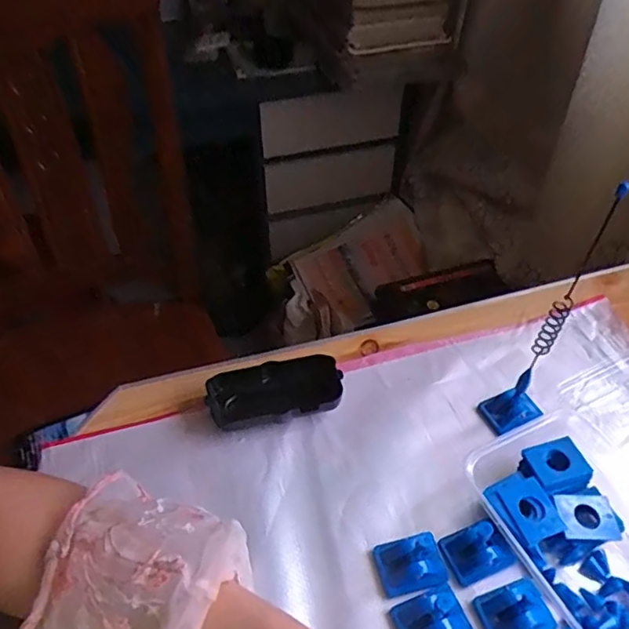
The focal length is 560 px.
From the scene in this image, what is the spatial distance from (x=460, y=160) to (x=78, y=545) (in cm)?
119.1

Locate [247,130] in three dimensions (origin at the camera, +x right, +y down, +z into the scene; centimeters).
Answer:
(-13.5, -37.1, 112.7)

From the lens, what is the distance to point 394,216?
126.2 cm

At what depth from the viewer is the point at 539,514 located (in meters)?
0.390

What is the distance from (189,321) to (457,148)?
0.729 m

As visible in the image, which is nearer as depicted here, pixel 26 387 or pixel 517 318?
pixel 517 318

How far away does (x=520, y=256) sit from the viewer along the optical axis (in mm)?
1050

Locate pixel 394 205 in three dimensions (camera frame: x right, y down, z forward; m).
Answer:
(0.181, -0.244, 1.257)

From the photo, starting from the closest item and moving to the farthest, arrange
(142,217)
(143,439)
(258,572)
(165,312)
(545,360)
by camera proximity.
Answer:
(258,572)
(143,439)
(545,360)
(142,217)
(165,312)

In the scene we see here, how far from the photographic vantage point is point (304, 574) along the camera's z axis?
1.272 feet

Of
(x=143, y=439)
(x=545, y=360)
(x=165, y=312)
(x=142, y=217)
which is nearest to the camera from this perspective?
(x=143, y=439)

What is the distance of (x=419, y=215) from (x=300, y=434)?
3.306 feet

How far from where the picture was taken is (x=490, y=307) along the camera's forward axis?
0.571 m

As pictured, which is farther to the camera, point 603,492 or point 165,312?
point 165,312

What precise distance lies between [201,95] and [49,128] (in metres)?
0.299

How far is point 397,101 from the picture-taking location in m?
1.166

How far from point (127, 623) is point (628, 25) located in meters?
0.881

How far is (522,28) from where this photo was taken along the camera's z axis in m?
1.119

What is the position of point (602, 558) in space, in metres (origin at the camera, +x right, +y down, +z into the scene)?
(0.198, 0.168, 0.385)

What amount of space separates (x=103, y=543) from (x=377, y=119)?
41.11 inches

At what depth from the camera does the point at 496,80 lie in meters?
1.184

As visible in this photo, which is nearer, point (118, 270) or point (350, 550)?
point (350, 550)

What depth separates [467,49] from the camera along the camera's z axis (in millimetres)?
1137
